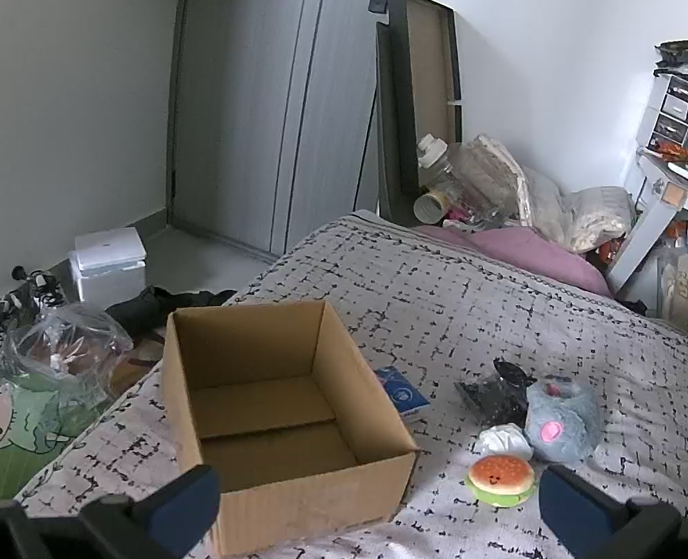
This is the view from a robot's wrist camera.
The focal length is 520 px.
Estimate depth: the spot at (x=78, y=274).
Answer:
Approx. 1.25 m
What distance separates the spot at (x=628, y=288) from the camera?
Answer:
Approx. 1.21 m
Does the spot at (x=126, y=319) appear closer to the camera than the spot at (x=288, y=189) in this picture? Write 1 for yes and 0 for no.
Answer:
1
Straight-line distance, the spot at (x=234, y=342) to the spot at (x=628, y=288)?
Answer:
Approx. 1.12 m
